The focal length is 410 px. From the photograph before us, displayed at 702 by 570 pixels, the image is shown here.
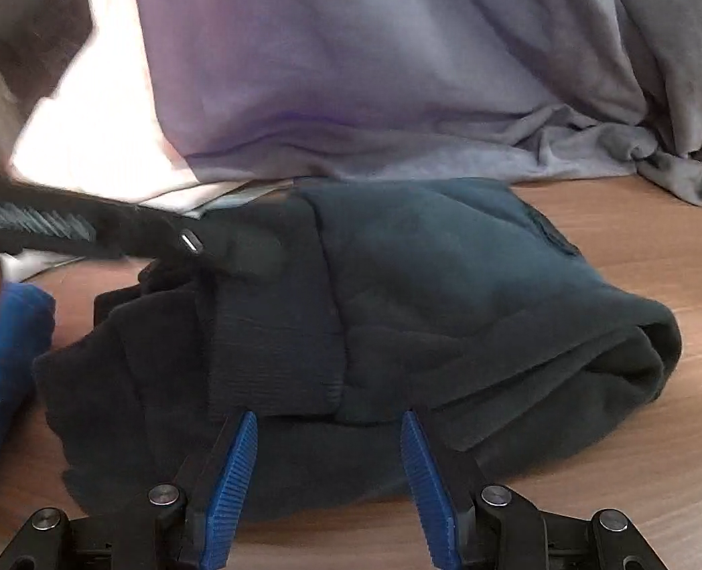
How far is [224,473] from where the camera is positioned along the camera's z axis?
0.081 meters

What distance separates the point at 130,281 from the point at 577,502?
383 millimetres

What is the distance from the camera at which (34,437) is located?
8.73 inches

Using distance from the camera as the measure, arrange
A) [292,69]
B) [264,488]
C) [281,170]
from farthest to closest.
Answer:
1. [281,170]
2. [292,69]
3. [264,488]

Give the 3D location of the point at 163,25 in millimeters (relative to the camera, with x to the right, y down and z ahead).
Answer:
(-166, -241, 297)

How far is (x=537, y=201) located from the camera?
0.354 meters

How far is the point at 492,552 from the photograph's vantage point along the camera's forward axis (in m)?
0.063

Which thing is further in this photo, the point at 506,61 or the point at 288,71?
the point at 506,61

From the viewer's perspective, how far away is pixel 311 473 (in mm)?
154

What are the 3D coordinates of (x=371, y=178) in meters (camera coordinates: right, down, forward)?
(0.021, -0.106, 0.404)

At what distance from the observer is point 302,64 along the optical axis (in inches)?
11.75

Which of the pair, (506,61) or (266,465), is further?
(506,61)

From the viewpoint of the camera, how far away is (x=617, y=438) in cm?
18.1

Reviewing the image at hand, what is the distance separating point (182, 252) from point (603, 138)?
0.433 m

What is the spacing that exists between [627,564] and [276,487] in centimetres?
13.4

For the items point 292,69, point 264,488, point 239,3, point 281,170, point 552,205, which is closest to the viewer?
point 264,488

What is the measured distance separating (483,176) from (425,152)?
64 millimetres

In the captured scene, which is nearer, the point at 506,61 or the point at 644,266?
the point at 644,266

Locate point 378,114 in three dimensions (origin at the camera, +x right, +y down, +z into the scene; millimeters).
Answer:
(27, -160, 366)

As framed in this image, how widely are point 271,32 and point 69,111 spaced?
21.2 centimetres

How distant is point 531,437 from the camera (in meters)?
0.163

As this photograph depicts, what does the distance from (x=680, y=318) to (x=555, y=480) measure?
164 millimetres

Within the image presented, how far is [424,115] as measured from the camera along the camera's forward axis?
37.4 centimetres
